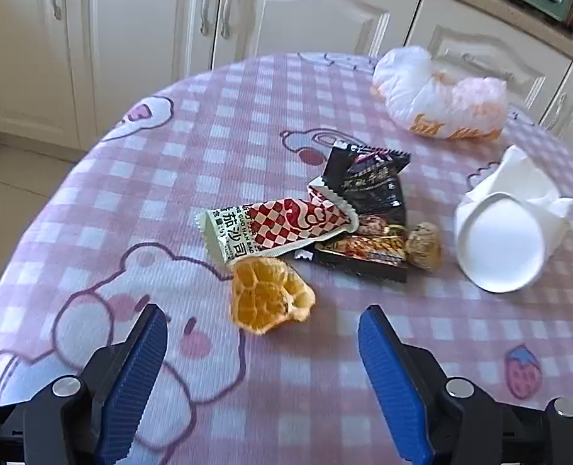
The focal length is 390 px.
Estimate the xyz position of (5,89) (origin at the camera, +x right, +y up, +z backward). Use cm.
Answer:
(-88.0, 44.5, -93.0)

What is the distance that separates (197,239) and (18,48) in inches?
43.09

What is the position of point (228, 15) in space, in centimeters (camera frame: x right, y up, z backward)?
(-11.9, 45.8, -72.5)

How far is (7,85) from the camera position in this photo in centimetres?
91.5

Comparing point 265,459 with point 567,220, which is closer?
point 265,459

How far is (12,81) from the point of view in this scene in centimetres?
90.5

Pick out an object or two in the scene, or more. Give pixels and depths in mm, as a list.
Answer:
- crushed white paper cup [503,238]: 183 mm
- white-and-orange plastic bag [443,100]: 260 mm
- red-and-white checked wrapper [280,228]: 184 mm
- orange peel [272,296]: 161 mm
- pink checked tablecloth [261,132]: 246 mm

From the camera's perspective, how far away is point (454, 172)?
26.7 centimetres

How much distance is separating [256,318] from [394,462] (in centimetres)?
8.0

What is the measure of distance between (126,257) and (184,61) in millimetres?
806

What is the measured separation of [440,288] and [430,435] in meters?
0.133

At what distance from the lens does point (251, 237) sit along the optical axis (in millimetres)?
180

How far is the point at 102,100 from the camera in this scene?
3.083 ft

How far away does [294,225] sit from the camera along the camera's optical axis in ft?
0.607

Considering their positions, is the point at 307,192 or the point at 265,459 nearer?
the point at 265,459

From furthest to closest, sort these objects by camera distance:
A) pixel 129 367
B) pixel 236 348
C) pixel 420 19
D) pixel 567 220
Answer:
pixel 420 19
pixel 567 220
pixel 236 348
pixel 129 367

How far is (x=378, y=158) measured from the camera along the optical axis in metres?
0.219

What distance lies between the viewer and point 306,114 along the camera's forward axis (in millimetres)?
272
